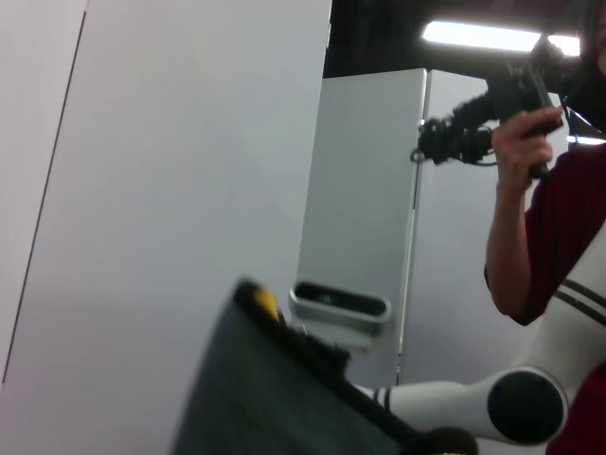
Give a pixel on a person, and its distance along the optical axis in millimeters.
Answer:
(559, 218), 912 millimeters

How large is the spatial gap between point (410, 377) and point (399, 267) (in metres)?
0.26

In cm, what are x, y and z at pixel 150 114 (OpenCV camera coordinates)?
(-22.8, -18.0, 90.1)

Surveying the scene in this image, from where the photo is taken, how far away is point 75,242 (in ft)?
2.81

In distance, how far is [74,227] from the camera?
861mm

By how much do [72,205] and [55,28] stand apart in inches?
10.13

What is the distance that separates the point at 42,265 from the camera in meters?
0.85

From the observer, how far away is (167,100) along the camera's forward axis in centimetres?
90.7

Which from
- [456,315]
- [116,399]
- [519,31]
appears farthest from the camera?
[519,31]

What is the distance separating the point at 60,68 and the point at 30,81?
0.08 meters

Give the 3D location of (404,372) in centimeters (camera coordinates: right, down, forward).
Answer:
(25.0, 32.9, 134.0)

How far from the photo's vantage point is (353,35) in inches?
171.10

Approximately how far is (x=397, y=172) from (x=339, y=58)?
10.168 feet

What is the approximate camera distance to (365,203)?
57.52 inches

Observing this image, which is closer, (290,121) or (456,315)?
(290,121)

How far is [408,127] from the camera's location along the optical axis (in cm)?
147.1

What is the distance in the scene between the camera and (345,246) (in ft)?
4.77

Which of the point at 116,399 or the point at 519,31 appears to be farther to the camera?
the point at 519,31
